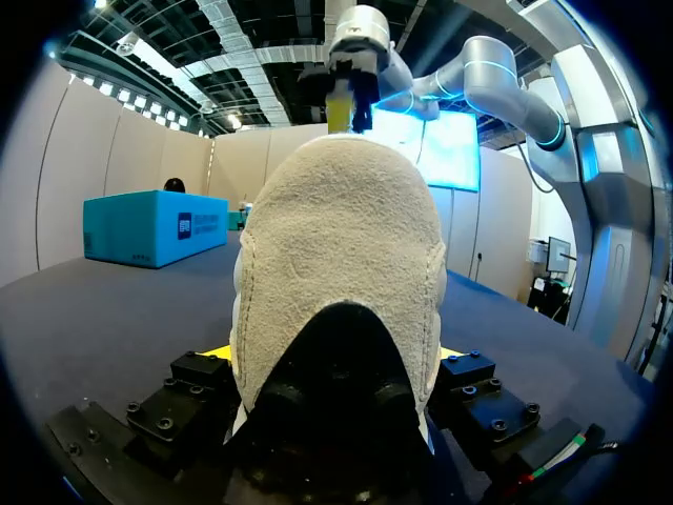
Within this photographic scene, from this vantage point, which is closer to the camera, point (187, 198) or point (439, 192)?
point (187, 198)

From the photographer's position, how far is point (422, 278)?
0.055 meters

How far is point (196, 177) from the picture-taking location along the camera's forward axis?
7.212ft

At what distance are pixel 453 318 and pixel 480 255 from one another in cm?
234.0

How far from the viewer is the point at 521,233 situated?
6.469 feet

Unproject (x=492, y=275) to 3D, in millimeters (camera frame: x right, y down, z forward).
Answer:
(1840, 201, 2109)

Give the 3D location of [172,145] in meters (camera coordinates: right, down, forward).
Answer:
(-1.808, -1.255, 1.765)

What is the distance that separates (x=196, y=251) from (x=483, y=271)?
2619mm

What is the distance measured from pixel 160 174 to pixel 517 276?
14.164 feet

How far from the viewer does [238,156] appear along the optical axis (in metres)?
2.271

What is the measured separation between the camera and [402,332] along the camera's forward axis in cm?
5.2

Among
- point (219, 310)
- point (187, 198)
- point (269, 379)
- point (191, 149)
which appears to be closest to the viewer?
point (269, 379)

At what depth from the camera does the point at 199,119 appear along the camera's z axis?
165.04 inches

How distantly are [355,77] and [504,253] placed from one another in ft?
8.851

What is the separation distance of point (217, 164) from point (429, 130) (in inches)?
93.75

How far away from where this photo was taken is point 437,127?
1.366 meters

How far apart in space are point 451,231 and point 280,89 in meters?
4.587

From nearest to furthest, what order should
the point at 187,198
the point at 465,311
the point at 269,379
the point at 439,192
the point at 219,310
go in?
1. the point at 269,379
2. the point at 219,310
3. the point at 465,311
4. the point at 187,198
5. the point at 439,192

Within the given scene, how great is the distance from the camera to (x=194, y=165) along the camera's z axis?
2130 millimetres

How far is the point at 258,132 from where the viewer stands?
219.4 cm

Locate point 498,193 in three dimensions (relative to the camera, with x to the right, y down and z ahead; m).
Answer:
(1.866, -0.734, 1.939)

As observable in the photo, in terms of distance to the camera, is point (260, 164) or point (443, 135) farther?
point (260, 164)
